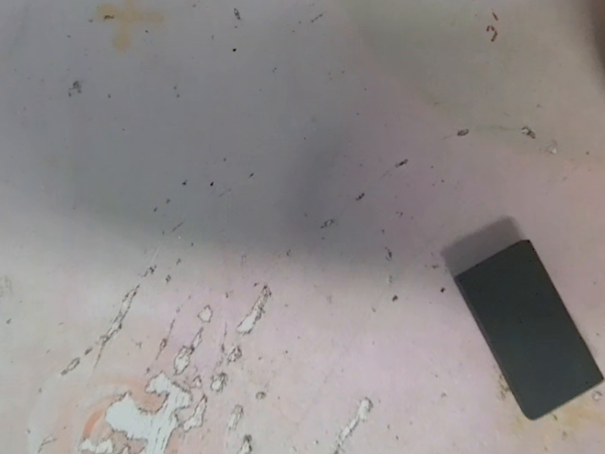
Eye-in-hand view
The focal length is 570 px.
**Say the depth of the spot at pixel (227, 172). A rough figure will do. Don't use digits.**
nineteen centimetres

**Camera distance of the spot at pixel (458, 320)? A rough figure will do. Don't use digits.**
nineteen centimetres

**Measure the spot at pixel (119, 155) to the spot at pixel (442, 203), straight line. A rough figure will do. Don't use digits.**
eleven centimetres

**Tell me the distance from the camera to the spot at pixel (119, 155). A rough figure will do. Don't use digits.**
nineteen centimetres

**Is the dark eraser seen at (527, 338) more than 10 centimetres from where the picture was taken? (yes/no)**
yes

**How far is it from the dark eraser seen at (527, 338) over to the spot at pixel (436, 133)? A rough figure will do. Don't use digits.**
seven centimetres

